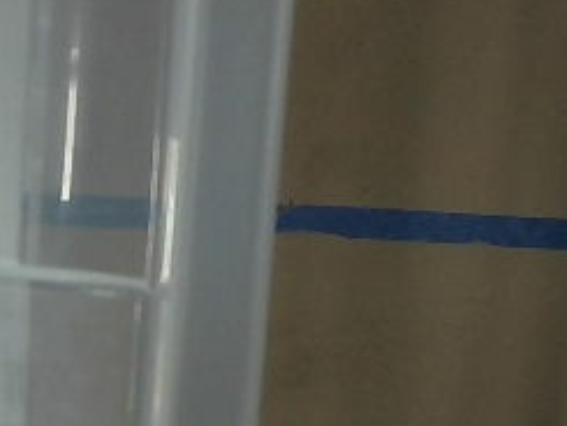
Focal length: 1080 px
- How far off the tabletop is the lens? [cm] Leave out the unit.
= 33.6
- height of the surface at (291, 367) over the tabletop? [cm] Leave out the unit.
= 0.0
